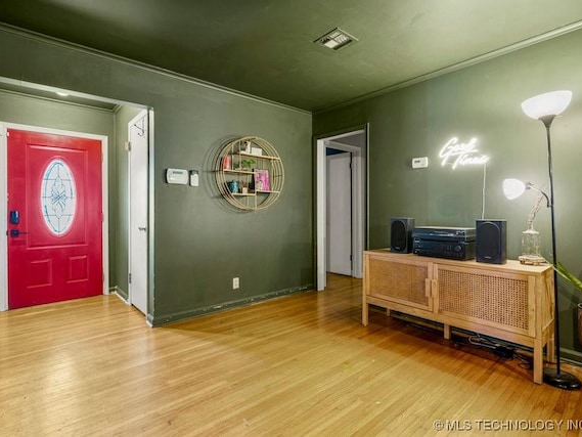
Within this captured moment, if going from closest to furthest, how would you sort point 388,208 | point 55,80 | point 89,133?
point 55,80 < point 388,208 < point 89,133

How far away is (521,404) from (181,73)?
3852mm

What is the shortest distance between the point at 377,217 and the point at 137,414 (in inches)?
114

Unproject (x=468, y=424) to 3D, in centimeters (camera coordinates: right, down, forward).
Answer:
(97, 112, 170)

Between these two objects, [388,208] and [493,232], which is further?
[388,208]

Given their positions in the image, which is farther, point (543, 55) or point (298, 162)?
point (298, 162)

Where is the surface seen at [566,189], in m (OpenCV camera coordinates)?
(2.10, -0.22, 2.38)

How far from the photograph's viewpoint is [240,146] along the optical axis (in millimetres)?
3767

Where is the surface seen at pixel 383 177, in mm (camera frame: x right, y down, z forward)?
(1064, -473, 3608)

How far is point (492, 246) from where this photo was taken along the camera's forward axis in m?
2.39

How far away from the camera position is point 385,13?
218 centimetres

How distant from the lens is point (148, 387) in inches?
81.5

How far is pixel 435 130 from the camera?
10.3 feet

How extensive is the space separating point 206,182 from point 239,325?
5.20 ft

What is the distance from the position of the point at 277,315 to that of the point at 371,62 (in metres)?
2.73

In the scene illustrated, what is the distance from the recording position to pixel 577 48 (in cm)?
233

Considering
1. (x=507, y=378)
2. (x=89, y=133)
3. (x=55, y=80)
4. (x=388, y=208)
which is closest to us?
(x=507, y=378)

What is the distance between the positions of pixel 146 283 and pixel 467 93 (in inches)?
146

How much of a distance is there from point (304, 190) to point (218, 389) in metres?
2.94

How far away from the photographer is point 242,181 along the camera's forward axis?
379 cm

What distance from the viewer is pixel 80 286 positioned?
414 cm

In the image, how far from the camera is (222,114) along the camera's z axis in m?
3.63

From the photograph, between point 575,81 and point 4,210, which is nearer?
point 575,81
